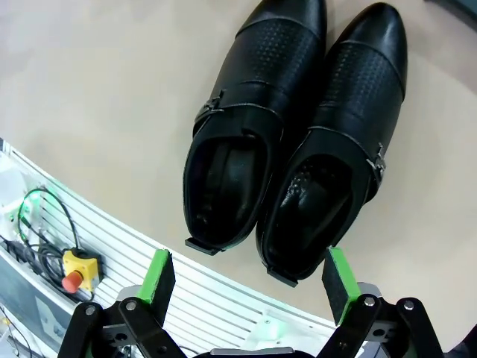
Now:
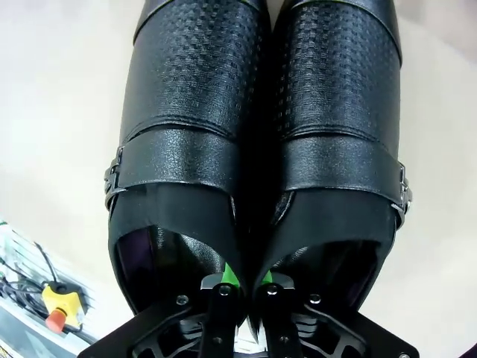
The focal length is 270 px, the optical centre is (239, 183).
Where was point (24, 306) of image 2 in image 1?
[40, 273]
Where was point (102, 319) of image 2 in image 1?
[115, 289]
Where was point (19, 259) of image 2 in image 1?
[45, 226]
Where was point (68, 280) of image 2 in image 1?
[90, 248]
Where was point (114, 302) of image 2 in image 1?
[130, 272]
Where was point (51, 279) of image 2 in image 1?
[73, 246]
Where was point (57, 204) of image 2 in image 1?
[108, 159]
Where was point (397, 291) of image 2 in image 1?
[381, 260]
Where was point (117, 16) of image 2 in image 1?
[180, 21]
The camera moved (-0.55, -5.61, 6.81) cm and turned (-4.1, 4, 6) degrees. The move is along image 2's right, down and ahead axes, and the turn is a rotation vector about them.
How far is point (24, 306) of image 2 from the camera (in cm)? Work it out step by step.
Same point in image 1: (40, 273)
Lens distortion: too large to triangulate
Estimated depth ≈ 50.8 cm
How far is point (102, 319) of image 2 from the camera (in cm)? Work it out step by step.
Same point in image 1: (115, 289)
Lens distortion: too large to triangulate
Estimated depth ≈ 48.5 cm
